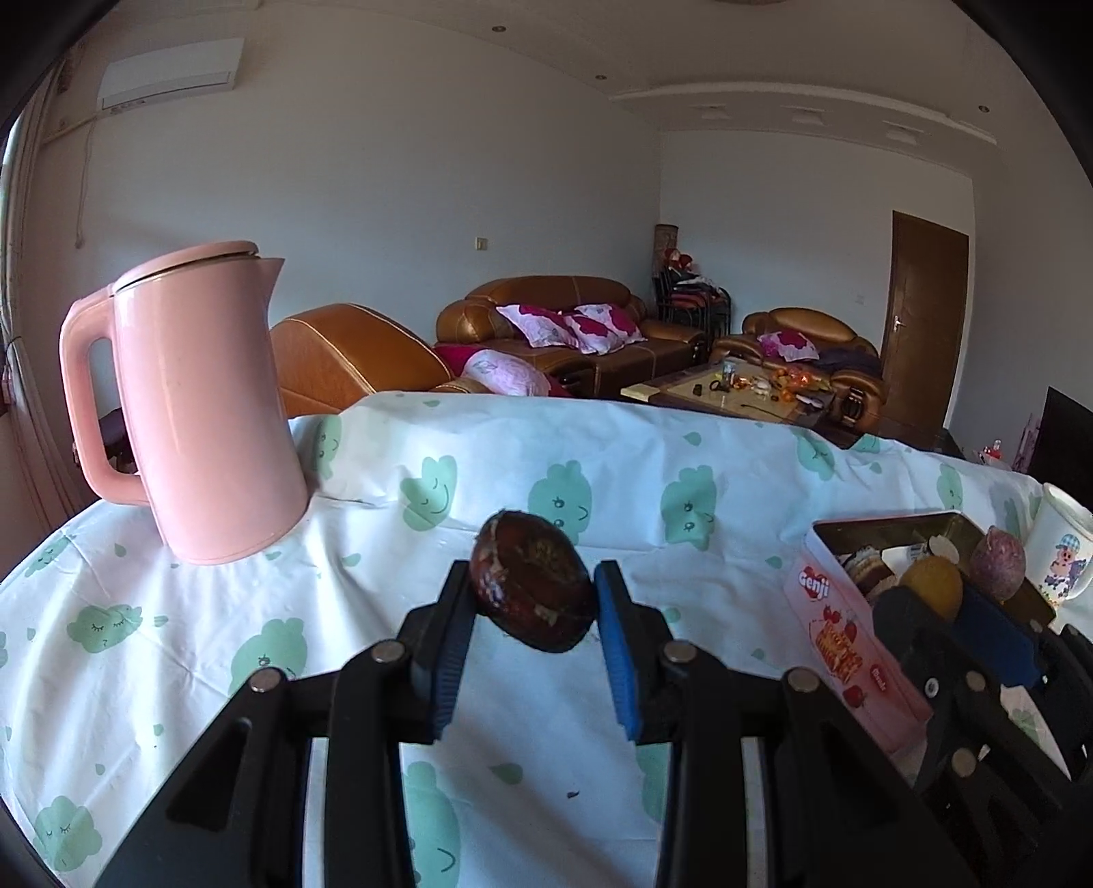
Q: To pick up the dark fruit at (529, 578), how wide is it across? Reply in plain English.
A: The physical width of the dark fruit at (529, 578) comes out to 3.8 centimeters.
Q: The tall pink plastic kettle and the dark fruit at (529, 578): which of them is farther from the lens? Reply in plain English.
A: Checking the tall pink plastic kettle against the dark fruit at (529, 578), the farther from the camera turns out to be the tall pink plastic kettle.
